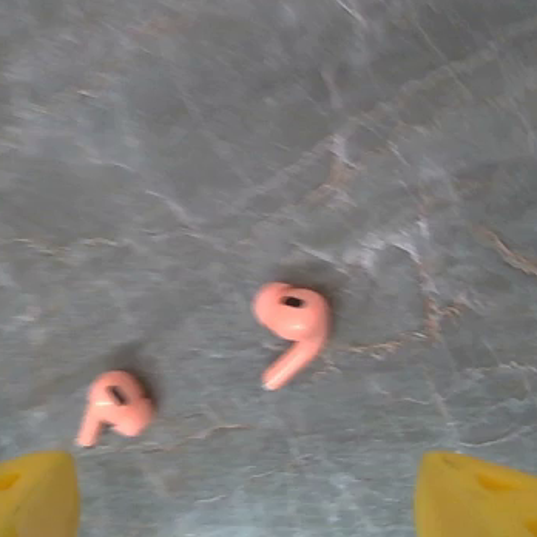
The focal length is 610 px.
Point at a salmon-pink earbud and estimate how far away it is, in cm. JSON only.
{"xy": [290, 310], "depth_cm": 16.3}
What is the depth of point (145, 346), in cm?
19.7
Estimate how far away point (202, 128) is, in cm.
18.3
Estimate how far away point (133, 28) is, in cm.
19.0
